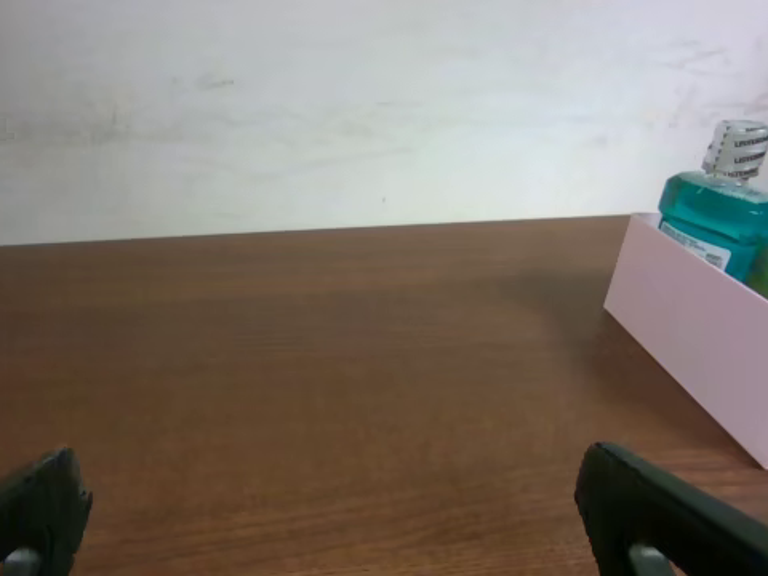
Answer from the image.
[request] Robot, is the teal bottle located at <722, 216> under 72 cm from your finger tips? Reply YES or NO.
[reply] YES
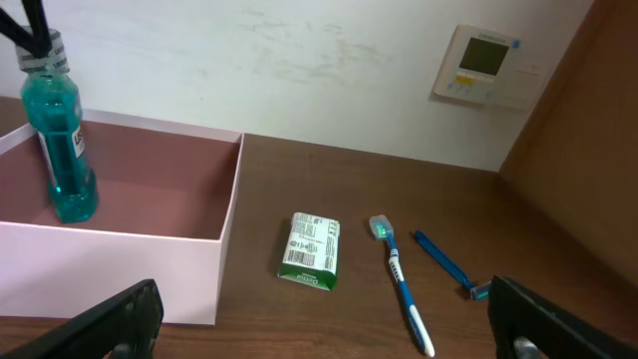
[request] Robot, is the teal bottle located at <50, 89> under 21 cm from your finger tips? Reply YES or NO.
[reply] NO
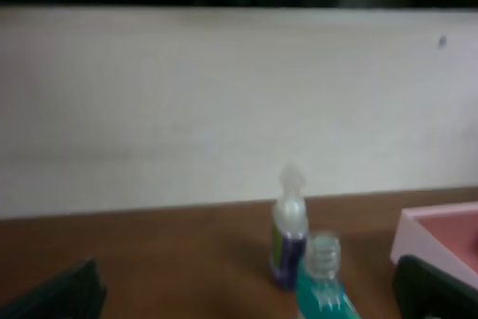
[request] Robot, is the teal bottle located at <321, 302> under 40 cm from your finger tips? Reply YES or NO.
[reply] YES
